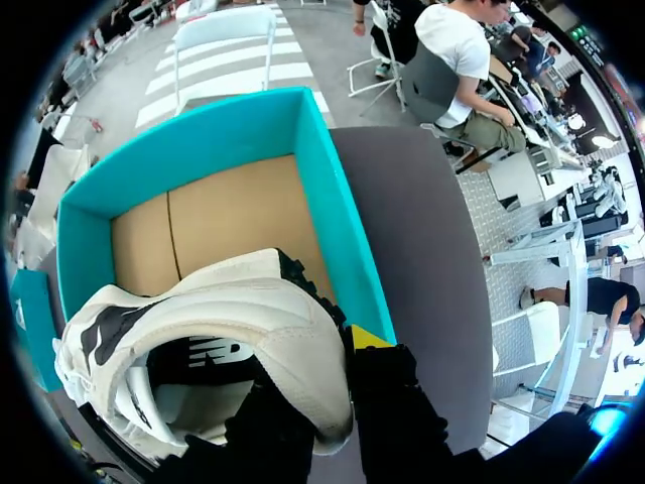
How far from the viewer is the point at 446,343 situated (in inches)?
12.87

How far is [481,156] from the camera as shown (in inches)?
44.11

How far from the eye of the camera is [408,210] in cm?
34.0

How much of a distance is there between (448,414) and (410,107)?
3.973ft

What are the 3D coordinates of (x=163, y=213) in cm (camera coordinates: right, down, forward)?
(-26.0, -5.2, 23.7)

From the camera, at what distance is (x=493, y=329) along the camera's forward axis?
1312 mm

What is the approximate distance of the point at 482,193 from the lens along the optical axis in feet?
4.782

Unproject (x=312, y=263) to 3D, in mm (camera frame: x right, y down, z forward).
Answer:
(-33, 21, 285)

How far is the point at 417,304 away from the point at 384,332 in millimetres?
188

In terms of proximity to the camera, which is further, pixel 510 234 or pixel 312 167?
pixel 510 234

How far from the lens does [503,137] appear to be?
0.670m

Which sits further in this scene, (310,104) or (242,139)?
(242,139)

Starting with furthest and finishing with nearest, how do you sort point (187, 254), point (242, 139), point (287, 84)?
point (287, 84)
point (187, 254)
point (242, 139)

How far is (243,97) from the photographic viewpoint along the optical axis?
155mm

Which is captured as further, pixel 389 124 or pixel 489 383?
pixel 389 124

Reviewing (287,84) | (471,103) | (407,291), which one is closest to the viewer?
(407,291)

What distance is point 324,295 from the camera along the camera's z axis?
284 millimetres

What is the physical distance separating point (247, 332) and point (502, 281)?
1.991 meters

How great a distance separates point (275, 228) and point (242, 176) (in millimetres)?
94

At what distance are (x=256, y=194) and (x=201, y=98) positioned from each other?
802mm

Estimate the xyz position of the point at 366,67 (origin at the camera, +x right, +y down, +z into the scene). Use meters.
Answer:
(0.263, -1.639, 1.389)

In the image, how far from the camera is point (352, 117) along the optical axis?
1263 millimetres

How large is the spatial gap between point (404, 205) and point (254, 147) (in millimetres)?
250
